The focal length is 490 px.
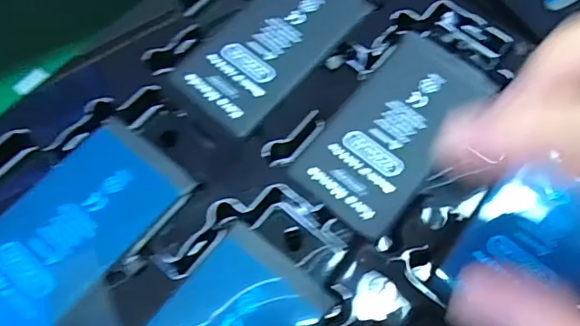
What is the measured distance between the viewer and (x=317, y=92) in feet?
0.651

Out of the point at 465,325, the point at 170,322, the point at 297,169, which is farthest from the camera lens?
the point at 297,169

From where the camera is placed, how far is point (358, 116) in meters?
0.192

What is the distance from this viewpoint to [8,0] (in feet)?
1.252

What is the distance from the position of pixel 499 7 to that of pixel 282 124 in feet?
0.708

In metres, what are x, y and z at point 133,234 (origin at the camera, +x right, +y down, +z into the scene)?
(-0.054, 0.024, 0.171)

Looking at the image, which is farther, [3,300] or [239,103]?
[239,103]

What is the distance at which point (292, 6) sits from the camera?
0.210m

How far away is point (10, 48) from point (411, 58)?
320 mm

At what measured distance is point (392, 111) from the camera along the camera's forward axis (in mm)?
191

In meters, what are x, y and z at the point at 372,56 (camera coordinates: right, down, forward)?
(0.035, -0.045, 0.203)

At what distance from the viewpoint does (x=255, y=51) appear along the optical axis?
0.659 ft

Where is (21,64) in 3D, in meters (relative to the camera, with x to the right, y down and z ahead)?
(-0.206, -0.076, 0.380)

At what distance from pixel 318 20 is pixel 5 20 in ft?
0.957

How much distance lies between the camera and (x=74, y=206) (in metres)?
0.174

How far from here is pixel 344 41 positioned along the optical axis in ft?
0.668

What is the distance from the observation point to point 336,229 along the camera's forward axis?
175 millimetres

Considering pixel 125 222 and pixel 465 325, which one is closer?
pixel 465 325

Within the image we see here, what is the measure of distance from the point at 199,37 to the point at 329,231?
9.7cm

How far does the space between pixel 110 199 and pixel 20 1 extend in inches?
11.39

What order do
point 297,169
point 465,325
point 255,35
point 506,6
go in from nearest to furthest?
point 465,325 < point 297,169 < point 255,35 < point 506,6

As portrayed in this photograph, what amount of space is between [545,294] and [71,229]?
5.79 inches

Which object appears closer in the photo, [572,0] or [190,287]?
[190,287]
